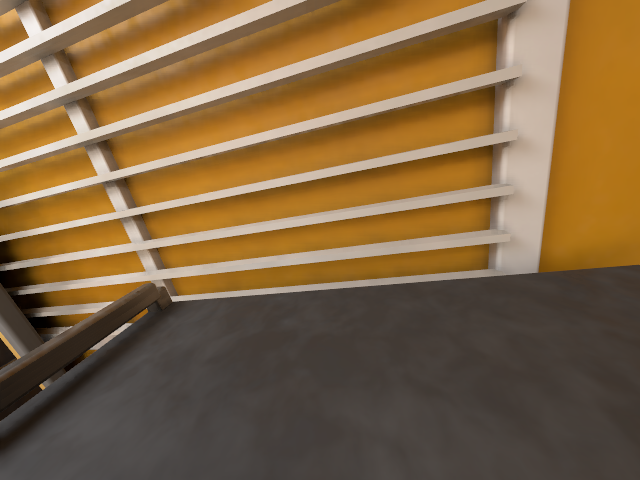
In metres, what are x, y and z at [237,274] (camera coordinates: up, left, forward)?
(-0.112, 0.268, 0.739)

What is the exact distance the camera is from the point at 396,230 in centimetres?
59.7

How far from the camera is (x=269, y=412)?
0.748ft

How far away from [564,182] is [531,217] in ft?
0.34

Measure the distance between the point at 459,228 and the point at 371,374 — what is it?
0.47m

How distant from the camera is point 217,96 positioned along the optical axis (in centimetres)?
49.8

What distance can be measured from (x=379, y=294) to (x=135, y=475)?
33.5 centimetres

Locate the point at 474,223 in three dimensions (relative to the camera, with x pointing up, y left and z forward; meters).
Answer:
(0.040, -0.378, 0.558)

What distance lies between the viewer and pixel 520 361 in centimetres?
22.5

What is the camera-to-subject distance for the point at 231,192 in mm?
571

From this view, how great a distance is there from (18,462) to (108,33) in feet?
2.69

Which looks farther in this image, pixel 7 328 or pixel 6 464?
pixel 7 328

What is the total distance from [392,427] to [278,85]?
0.60 metres

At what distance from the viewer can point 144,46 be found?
548 millimetres

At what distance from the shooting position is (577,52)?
422 millimetres

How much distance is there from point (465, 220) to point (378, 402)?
49.9cm

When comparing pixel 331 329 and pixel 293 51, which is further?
pixel 293 51

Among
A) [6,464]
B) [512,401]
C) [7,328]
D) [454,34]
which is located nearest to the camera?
[512,401]

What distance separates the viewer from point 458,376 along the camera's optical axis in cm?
22.4

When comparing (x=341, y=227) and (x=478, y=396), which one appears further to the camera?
(x=341, y=227)

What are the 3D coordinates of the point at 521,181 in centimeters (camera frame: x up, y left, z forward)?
(12.2, -42.0, 47.5)

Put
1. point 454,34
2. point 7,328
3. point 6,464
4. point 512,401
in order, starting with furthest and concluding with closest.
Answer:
point 7,328 > point 454,34 > point 6,464 > point 512,401

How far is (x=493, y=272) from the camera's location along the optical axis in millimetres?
546
